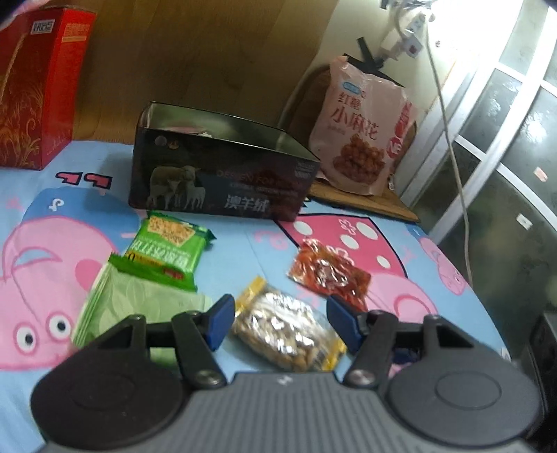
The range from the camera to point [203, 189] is 0.24 meters.
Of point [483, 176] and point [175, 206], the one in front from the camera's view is point [175, 206].
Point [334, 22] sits 0.33 meters from the camera.
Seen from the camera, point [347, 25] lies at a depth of 0.34 meters.
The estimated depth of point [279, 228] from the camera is 0.30 meters.
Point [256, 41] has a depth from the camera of 0.31 meters.
